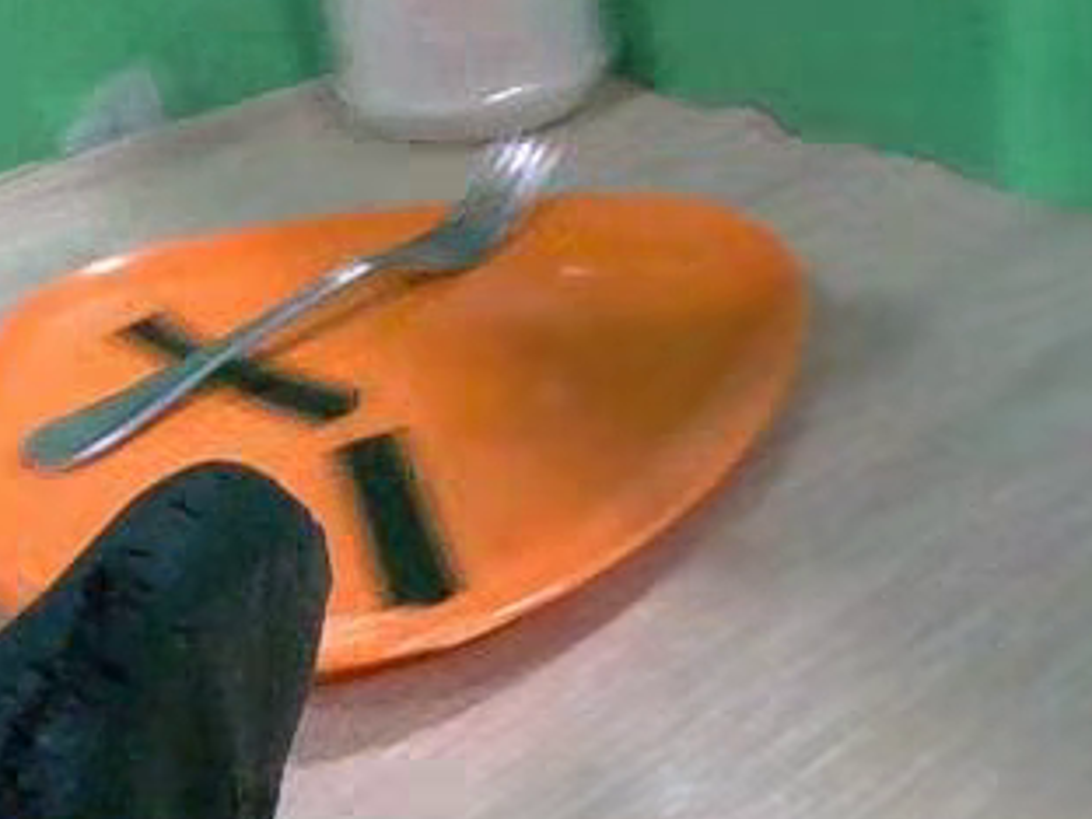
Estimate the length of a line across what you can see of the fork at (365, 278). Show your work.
Real size ~ 17.6 cm
Endpoints: (58, 471), (553, 161)
Size in pixels = sqrt((553 - 58)**2 + (471 - 161)**2) = 584 px
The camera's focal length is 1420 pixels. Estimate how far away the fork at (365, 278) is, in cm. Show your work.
Distance = focal length * real size / size in pixels = 1420 * 17.6 / 584 = 42.8 cm
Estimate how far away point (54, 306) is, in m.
0.426
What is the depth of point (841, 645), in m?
0.292
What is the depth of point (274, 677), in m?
0.090
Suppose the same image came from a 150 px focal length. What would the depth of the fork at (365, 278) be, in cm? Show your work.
Distance = focal length * real size / size in pixels = 150 * 17.6 / 584 = 4.5 cm
